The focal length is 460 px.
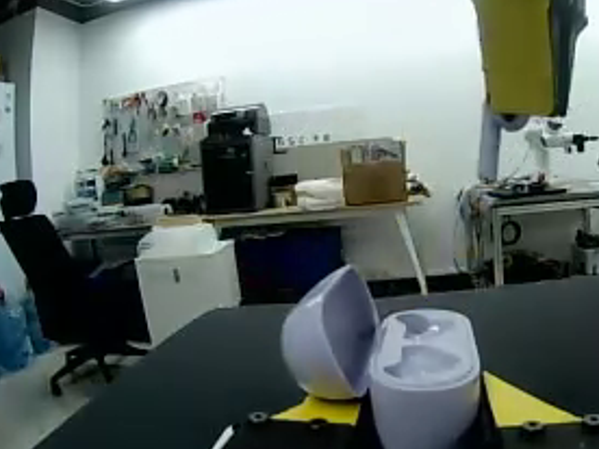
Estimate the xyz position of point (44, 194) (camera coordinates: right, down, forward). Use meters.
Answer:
(-2.044, -0.203, 3.205)

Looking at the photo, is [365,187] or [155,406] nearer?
[155,406]

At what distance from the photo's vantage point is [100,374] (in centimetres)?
236.4

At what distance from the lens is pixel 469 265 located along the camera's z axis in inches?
116.90

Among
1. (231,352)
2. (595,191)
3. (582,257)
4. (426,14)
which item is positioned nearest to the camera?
(231,352)

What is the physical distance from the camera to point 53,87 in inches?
131.34

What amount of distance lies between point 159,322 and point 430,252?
182.5 cm

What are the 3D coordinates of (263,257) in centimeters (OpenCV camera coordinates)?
(-22.7, 20.0, 285.9)

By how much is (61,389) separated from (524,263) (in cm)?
284.8

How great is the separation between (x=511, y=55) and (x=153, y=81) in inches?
146.86

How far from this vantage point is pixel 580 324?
0.46 meters

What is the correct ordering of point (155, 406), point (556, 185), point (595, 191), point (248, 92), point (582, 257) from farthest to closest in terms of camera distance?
point (248, 92) → point (582, 257) → point (556, 185) → point (595, 191) → point (155, 406)

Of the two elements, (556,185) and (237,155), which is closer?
(556,185)

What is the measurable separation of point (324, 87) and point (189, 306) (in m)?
1.75

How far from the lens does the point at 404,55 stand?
293.7 centimetres

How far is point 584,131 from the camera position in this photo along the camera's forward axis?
2.63 metres

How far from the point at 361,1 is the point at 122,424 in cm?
320.1

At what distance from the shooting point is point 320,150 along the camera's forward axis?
3.02m

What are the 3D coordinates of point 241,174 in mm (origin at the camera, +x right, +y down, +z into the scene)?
(-360, -299, 2805)

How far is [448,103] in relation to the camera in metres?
2.89

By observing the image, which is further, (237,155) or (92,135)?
(92,135)

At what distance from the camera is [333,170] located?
3.00 metres

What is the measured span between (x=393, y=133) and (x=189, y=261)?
5.313ft
